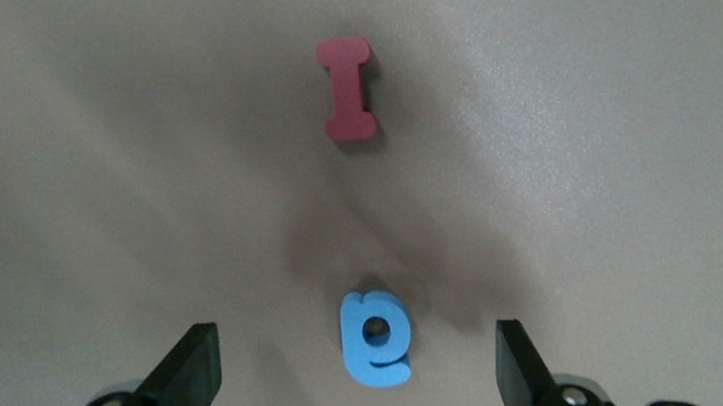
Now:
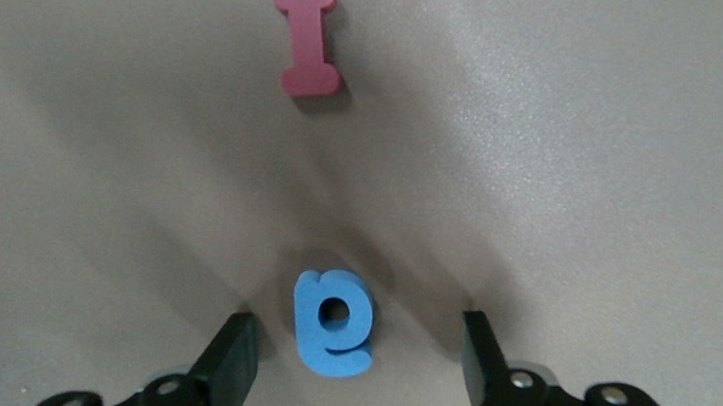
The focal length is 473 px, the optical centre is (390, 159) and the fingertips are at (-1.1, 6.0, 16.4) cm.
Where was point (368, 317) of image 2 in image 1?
[407, 333]
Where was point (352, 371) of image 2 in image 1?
[394, 381]
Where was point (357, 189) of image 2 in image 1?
[393, 218]
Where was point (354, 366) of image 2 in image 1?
[396, 377]
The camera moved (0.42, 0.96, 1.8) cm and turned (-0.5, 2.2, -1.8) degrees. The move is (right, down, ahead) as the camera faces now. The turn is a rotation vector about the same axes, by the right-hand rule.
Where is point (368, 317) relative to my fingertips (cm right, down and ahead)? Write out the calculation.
In image 1: (407, 333)
Lens distortion: small
Without the rotation = (407, 333) rotated by (0.5, -2.2, 1.8) degrees = (383, 328)
Shift in x = 383 − 368 = 15 px
Pixels from centre = 383 − 390 = -7 px
Depth = (focal length × move right − pixels from centre × move ahead) / shift = (473 × 0.42 − (-7) × 1.8) / 15 = (198.66 − (-12.6)) / 15 = 211.26 / 15 = 14.1 cm
Right of the camera = (x − centre x) × depth / focal length = (368 − 390) × 14.1 / 473 = -0.7 cm
Down from the camera = (y − centre y) × depth / focal length = (317 − 159) × 14.1 / 473 = 4.7 cm
Offset = (right, down, depth) − fingertips = (-0.7, 4.7, 14.1) − (-1.1, 6.0, 16.4) = (0.4, -1.3, -2.3) cm
Between the fingers? maybe
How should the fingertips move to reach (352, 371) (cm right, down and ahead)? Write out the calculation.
In image 1: (394, 381)
Lens distortion: small
Without the rotation = (394, 381) rotated by (0.5, -2.2, 1.8) degrees = (369, 376)
Shift in x = 369 − 352 = 17 px
Pixels from centre = 369 − 390 = -21 px
Depth = (focal length × move right − pixels from centre × move ahead) / shift = (473 × 0.42 − (-21) × 1.8) / 17 = (198.66 − (-37.8)) / 17 = 236.46 / 17 = 13.9 cm
Right of the camera = (x − centre x) × depth / focal length = (352 − 390) × 13.9 / 473 = -1.1 cm
Down from the camera = (y − centre y) × depth / focal length = (371 − 159) × 13.9 / 473 = 6.2 cm
Offset = (right, down, depth) − fingertips = (-1.1, 6.2, 13.9) − (-1.1, 6.0, 16.4) = (0.0, 0.2, -2.5) cm
Between the fingers? yes
